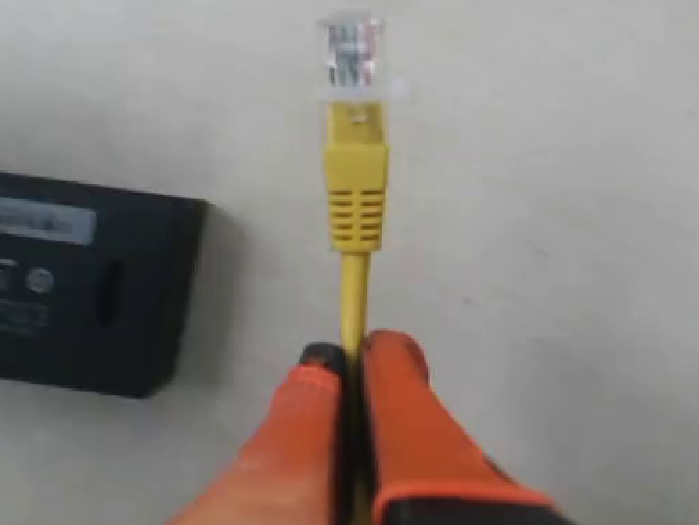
The z-distance from the camera to point (551, 295) is 7.5 inches.
From the look of it, point (26, 310) is 6.8 inches from the camera.
The camera is separated from point (684, 216) by 7.4 inches.
The camera sees point (68, 28) at a depth of 7.6 inches.
Point (25, 133) has a depth from the camera of 7.6 inches.
